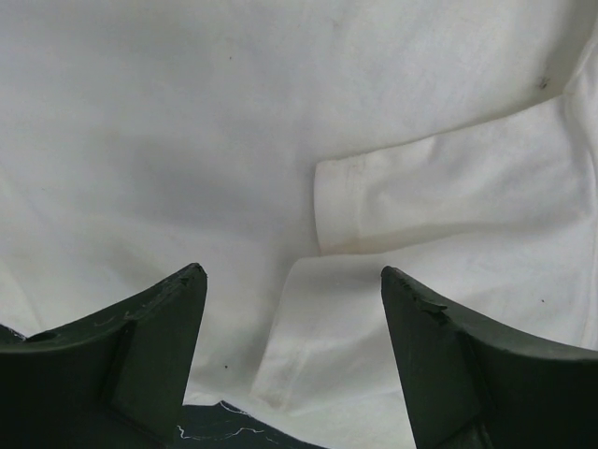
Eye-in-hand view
- In this photo, does point (253, 52) lie less than 0.21 m from the point the shot was taken from? Return JSON.
- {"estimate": true}
- What's the camera's distance to point (555, 172)? (in m) Roughly is fine. Return JSON.
- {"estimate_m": 0.15}
- Which is nearer in depth, point (410, 321) or point (359, 208)? Return JSON.
- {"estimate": "point (410, 321)"}
- In this picture, how far from the camera is point (137, 53)? (in m) Roughly is fine. Return JSON.
- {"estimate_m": 0.15}
- Work out how far point (250, 293) is from point (253, 52). (in m) Roughly is fine. Return JSON.
- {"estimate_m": 0.11}
- What distance separates point (250, 293) from the camera? (in m) Roughly is fine. Return JSON.
- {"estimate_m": 0.19}
- Please estimate how far point (555, 172) lies from point (410, 321). (in m) Roughly is fine. Return JSON.
- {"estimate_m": 0.09}
